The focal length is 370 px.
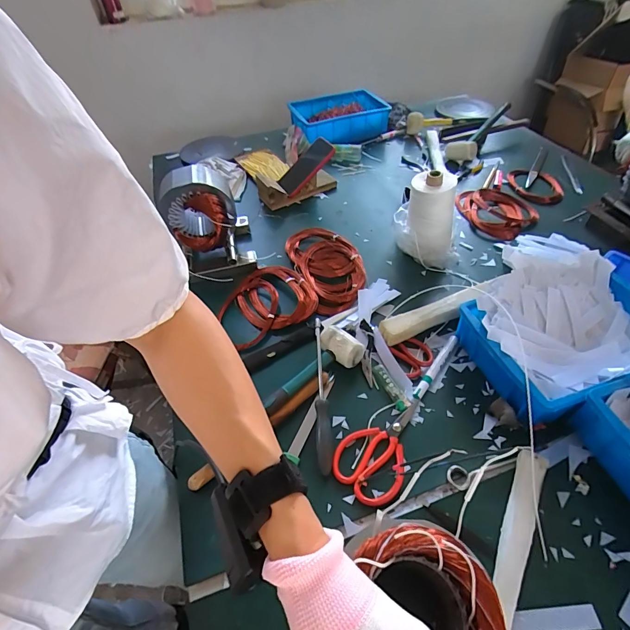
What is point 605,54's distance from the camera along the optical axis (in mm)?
1595

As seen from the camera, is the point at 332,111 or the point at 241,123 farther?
the point at 241,123

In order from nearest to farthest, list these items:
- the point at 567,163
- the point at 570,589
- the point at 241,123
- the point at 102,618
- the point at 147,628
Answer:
the point at 570,589
the point at 102,618
the point at 147,628
the point at 567,163
the point at 241,123

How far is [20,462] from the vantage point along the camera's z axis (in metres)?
0.242

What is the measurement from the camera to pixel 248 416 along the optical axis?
0.262 metres

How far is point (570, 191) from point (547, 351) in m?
0.648

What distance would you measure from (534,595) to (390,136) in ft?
3.615

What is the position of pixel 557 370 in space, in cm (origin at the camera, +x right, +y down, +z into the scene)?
(34.4, 7.8, 51.9)

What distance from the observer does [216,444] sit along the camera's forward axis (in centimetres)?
27.0

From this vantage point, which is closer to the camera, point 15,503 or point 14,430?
point 14,430

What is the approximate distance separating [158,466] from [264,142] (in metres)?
0.952

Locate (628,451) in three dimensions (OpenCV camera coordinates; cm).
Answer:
(35.4, 15.4, 41.3)

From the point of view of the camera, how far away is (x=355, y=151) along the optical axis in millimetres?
1019

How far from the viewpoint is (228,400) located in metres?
0.267

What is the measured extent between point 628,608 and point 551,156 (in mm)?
1053

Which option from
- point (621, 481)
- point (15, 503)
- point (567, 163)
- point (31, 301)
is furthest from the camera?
point (567, 163)

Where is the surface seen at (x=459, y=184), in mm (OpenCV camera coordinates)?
(388, -350, 981)

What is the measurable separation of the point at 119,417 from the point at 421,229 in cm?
60.1

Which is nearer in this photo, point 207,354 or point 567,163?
point 207,354

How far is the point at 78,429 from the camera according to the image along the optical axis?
0.362 metres

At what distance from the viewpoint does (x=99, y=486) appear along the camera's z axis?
360 millimetres

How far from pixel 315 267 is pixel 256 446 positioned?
0.538 meters

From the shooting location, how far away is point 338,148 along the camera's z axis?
1.032 meters
